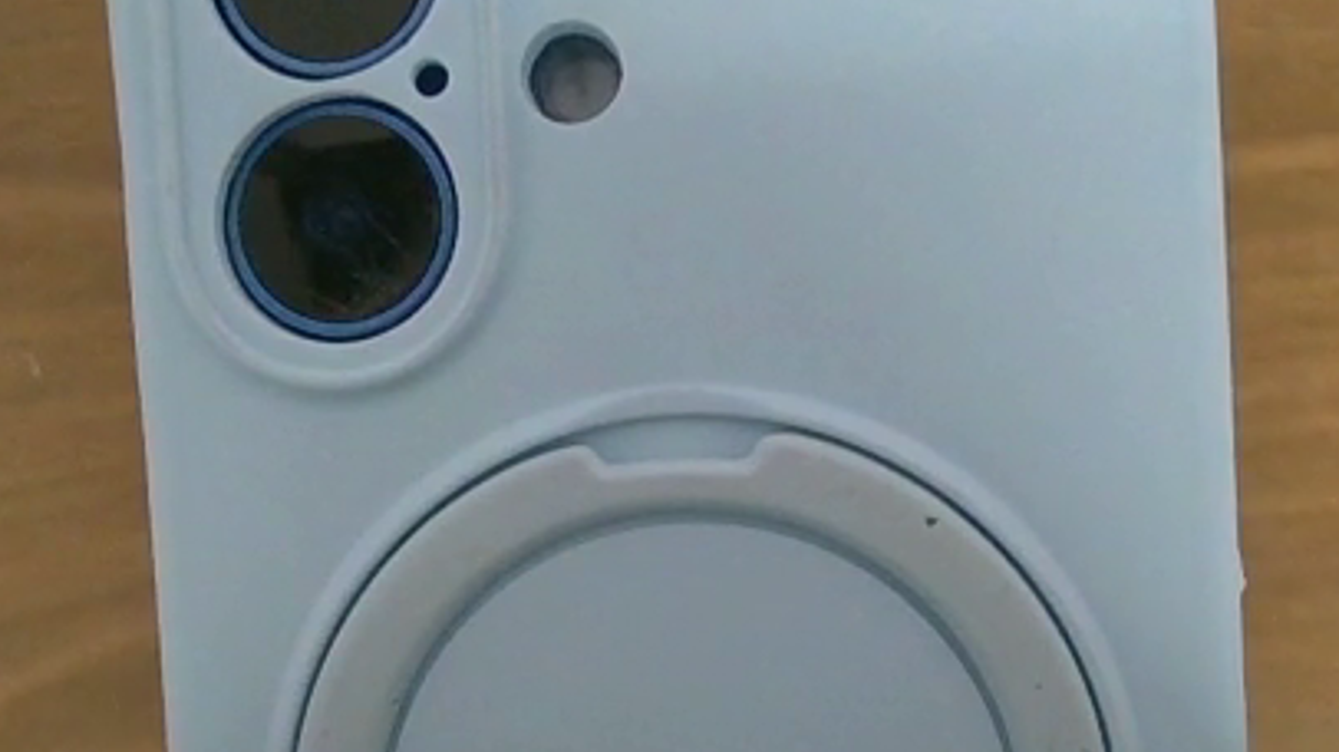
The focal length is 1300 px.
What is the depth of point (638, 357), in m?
0.085
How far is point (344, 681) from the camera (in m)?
0.084
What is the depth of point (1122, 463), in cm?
8.4
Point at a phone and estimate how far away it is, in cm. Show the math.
Pixel: (674, 117)
Endpoints: (152, 519), (1233, 471)
Size in the image = √((1233 - 152)² + (519 - 471)²) = 1082 px
Actual size ≈ 7.3 cm
Distance = focal length × actual size / size in the image = 1300 × 7.3 / 1082 = 8.8 cm
